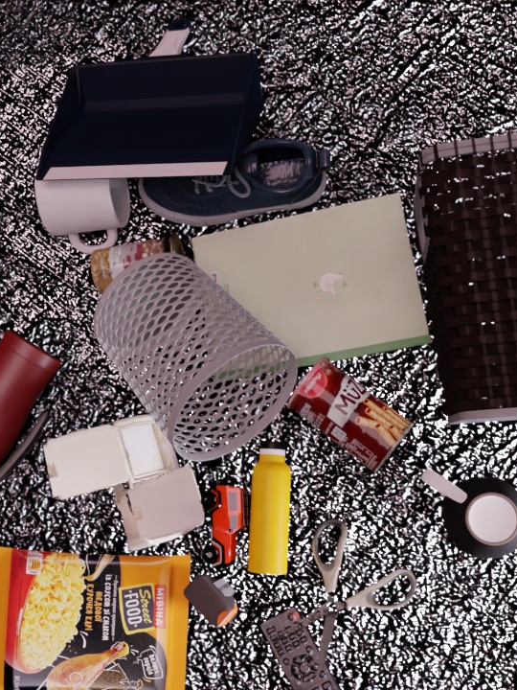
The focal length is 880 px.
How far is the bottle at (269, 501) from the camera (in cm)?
97.9
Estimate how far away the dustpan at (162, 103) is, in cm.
104.1
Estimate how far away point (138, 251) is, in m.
1.025
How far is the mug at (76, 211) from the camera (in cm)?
107.0
